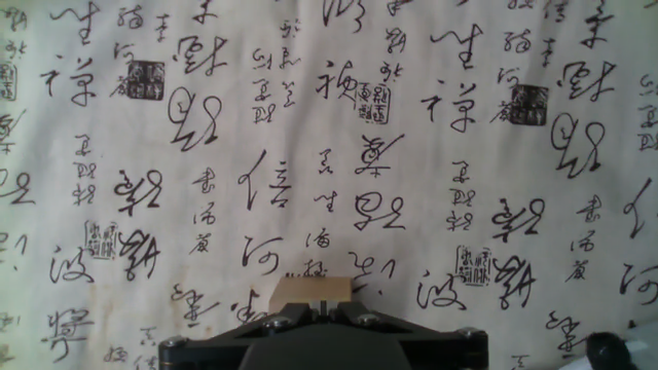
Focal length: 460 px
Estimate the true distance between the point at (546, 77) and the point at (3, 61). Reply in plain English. The point at (3, 61) lies at a distance from the point at (546, 77) of about 43.2 cm.
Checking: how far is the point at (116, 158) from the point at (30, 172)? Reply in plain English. The real-world distance between the point at (116, 158) and the point at (30, 172) is approximately 7.3 cm.
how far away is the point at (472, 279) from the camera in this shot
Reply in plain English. The point at (472, 279) has a depth from the camera of 37.4 cm.
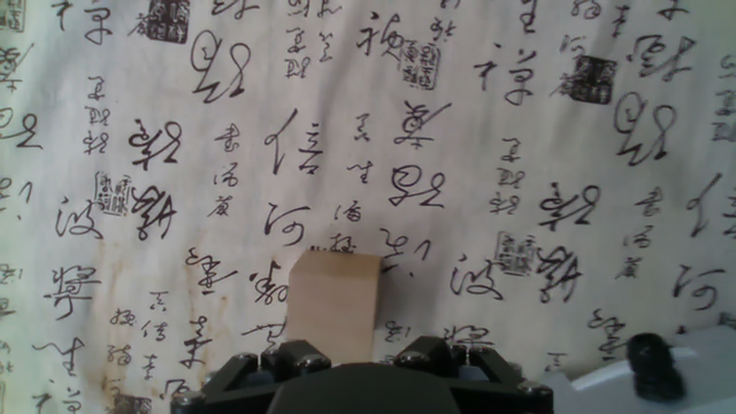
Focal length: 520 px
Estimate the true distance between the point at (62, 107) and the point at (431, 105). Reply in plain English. The point at (431, 105) lies at a distance from the point at (62, 107) of about 27.2 cm.
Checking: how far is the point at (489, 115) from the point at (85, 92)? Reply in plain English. The real-world distance between the point at (489, 115) and the point at (85, 92) is approximately 29.4 cm.
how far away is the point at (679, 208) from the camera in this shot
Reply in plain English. The point at (679, 208) has a depth from the camera of 37.1 cm.
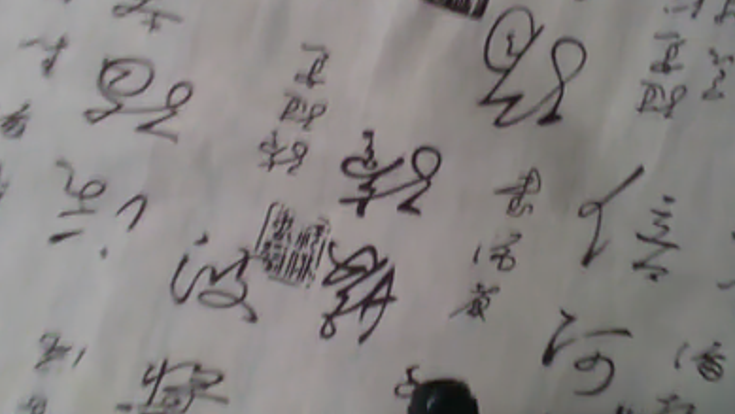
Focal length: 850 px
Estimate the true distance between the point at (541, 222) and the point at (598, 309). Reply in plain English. The point at (598, 309) lies at a distance from the point at (541, 222) of about 4.5 cm.
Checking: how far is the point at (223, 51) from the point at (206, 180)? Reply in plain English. The real-world distance between the point at (223, 51) and the point at (206, 180) is approximately 5.4 cm.
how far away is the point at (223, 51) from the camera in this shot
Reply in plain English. The point at (223, 51) has a depth from the camera of 35.6 cm.
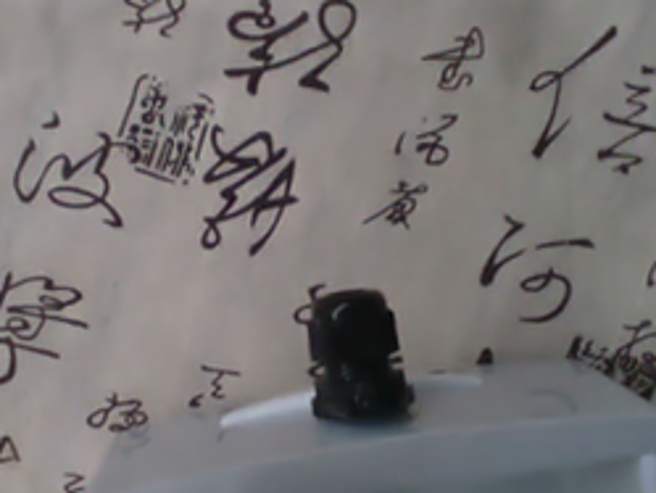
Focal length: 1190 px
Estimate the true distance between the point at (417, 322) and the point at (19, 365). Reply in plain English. The point at (19, 365) lies at a distance from the point at (417, 322) of about 13.6 cm.
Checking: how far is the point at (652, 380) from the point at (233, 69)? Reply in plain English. The real-world distance between the point at (652, 380) and the point at (233, 69) is approximately 17.8 cm.
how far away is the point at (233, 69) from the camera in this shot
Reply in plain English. The point at (233, 69) has a depth from the camera of 39.5 cm.
